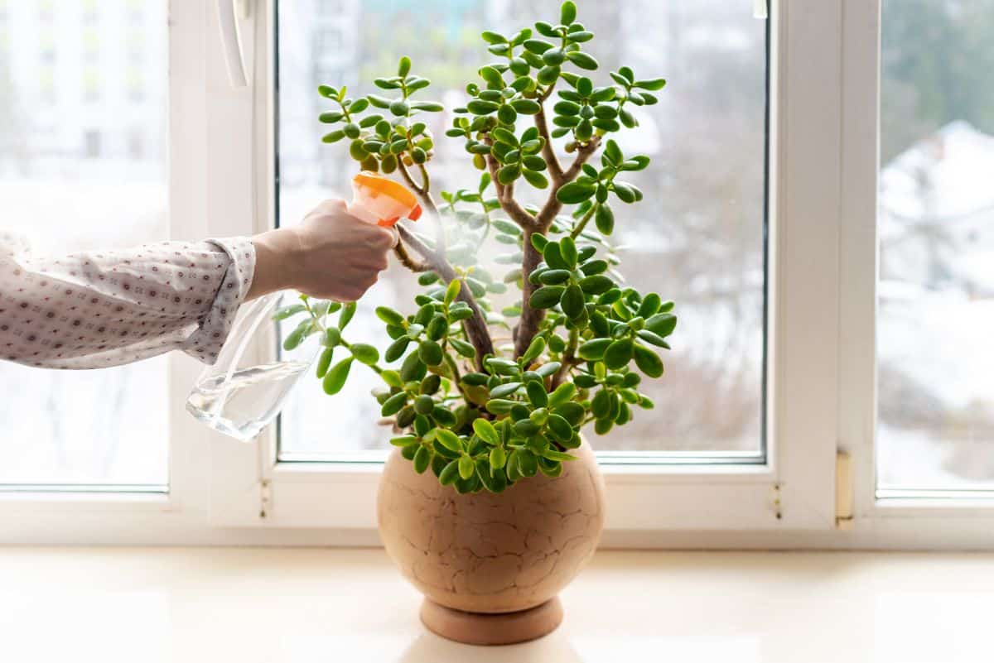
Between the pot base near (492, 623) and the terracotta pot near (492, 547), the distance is 0.1 meters.
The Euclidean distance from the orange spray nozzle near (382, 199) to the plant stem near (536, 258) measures 0.2 meters.
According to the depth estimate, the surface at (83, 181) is 1.6 meters from the camera.
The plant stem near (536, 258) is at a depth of 1.3 meters.
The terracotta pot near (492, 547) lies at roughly 1.3 meters from the camera.
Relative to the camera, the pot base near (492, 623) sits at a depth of 1.3 meters.
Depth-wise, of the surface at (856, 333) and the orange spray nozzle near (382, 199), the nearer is the orange spray nozzle near (382, 199).
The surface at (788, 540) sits 1.6 meters from the camera.
